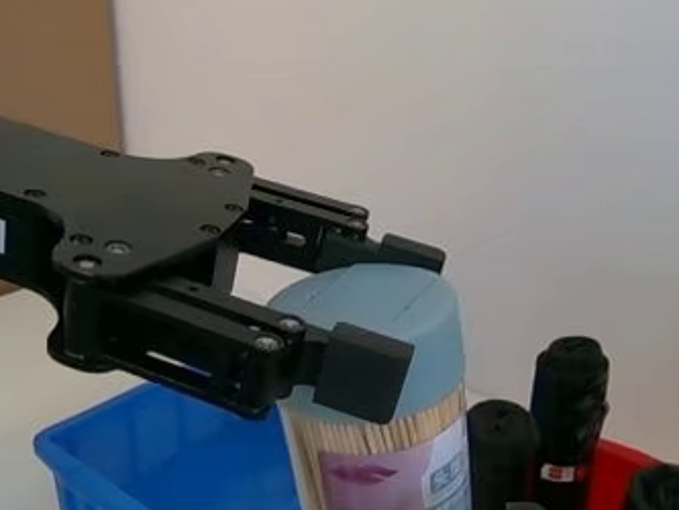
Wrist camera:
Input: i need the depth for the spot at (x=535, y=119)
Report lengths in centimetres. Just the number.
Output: 59.7
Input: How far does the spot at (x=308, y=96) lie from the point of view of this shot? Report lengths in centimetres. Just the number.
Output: 73.9
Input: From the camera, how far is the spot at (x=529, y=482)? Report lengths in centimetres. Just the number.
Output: 36.3
